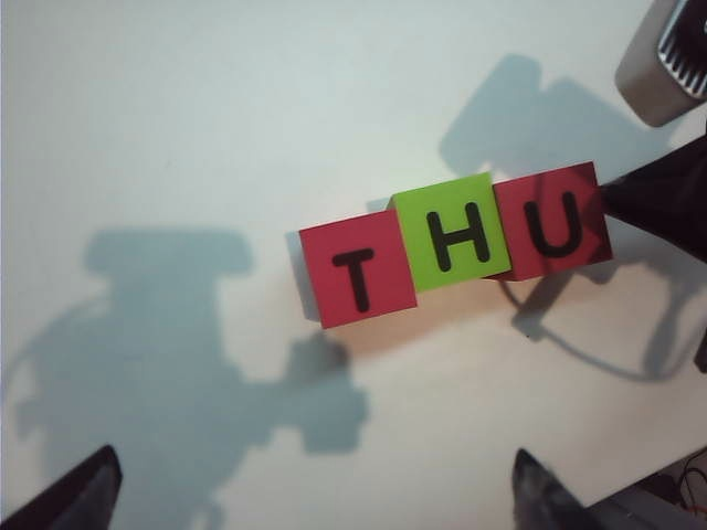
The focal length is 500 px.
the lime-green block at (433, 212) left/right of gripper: right
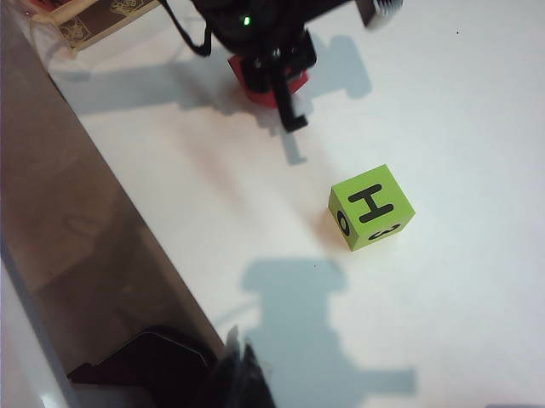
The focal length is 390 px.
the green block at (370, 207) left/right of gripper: right
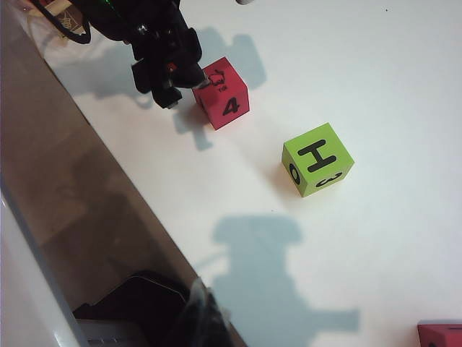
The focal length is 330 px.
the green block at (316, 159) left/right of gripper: right
